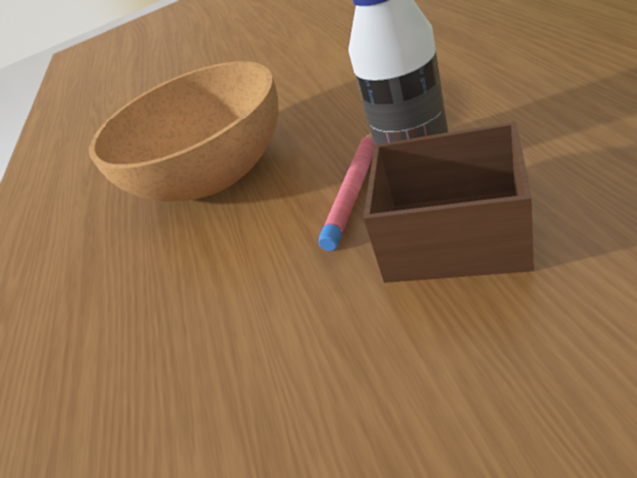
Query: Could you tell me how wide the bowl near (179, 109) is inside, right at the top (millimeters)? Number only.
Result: 138
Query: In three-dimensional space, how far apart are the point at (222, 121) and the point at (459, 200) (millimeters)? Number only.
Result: 234
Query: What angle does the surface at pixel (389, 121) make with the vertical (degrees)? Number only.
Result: 0
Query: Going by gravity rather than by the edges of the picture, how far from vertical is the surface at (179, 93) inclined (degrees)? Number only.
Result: 8
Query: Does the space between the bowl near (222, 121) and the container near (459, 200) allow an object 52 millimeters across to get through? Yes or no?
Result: yes
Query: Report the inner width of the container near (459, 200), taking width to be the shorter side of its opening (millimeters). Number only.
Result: 57
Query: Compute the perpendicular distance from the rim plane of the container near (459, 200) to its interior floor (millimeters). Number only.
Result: 44
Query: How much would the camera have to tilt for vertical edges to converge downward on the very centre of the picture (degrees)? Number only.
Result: 51
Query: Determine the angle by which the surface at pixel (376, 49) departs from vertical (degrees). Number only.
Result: 24
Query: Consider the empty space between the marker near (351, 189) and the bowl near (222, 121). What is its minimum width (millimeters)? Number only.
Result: 64
